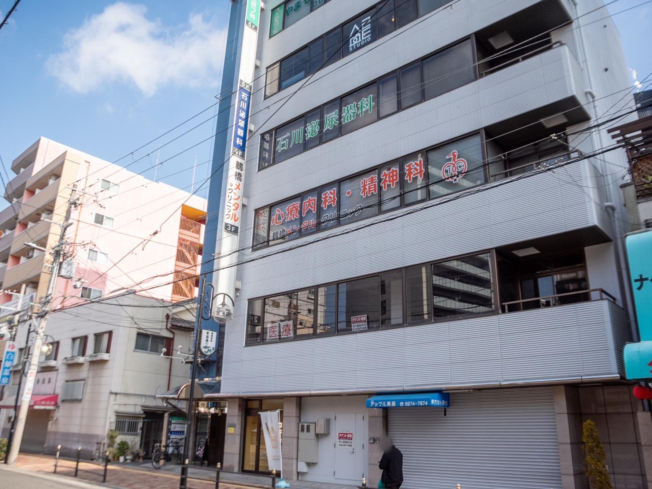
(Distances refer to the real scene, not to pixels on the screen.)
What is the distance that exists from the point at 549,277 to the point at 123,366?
22.1 metres

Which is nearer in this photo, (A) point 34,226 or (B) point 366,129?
(B) point 366,129

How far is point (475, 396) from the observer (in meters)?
14.4

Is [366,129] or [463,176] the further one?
[366,129]

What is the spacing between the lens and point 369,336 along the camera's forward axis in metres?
16.7

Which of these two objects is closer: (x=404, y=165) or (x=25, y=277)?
(x=404, y=165)

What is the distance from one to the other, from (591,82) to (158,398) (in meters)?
24.7

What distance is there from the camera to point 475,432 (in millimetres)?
14123

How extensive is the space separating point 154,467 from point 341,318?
11.6 m

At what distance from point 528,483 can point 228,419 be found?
12.5 metres

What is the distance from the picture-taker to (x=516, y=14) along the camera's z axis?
1562 centimetres

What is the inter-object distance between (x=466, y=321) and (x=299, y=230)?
8303 mm

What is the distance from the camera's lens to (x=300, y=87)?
22.1 meters

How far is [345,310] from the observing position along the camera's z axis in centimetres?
1786

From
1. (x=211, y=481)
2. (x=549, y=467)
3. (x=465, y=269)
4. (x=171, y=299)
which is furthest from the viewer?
(x=171, y=299)

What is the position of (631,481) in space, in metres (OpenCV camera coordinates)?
(7.38, 5.71, 12.06)

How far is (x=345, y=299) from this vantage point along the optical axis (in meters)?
17.9

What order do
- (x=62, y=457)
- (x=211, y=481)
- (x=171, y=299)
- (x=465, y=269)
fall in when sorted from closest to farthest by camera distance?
1. (x=465, y=269)
2. (x=211, y=481)
3. (x=62, y=457)
4. (x=171, y=299)

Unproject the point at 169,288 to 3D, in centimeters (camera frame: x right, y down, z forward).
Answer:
(-1189, 338, 3909)

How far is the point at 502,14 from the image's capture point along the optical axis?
1583 centimetres

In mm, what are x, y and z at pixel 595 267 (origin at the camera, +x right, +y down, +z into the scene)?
(7442, 638, 13839)

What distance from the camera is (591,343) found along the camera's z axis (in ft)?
39.5

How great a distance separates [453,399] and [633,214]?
7.10 metres
